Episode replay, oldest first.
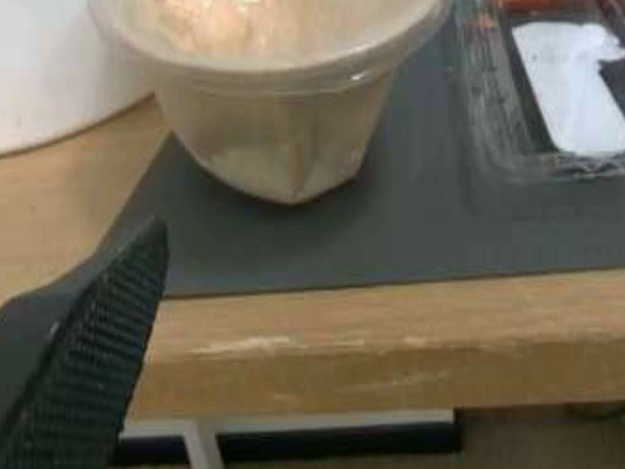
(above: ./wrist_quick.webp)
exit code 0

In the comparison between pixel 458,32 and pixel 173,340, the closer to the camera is pixel 173,340.
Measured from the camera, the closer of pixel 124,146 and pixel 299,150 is pixel 299,150.
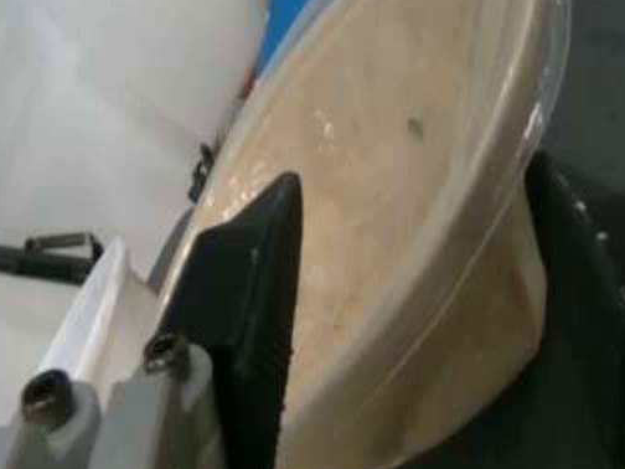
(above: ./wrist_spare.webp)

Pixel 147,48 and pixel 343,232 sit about 47.9 centimeters from each other.
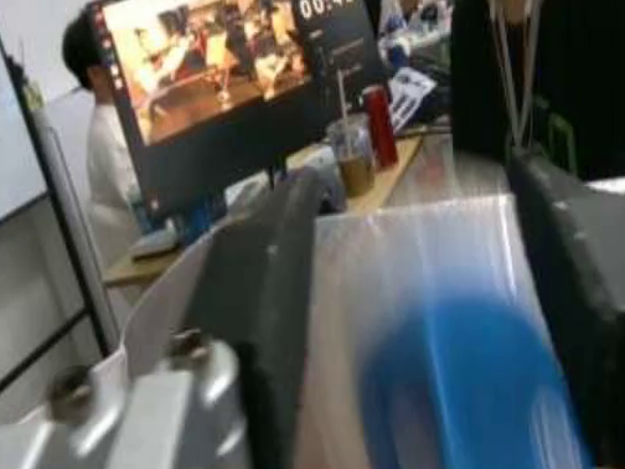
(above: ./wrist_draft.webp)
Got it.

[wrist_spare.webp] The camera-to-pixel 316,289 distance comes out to 24.0 centimeters.
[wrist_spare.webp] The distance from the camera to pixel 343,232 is 23.4 centimeters.
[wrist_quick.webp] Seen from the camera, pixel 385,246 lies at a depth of 24.2 centimeters.
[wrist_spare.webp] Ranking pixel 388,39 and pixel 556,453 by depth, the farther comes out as pixel 388,39.
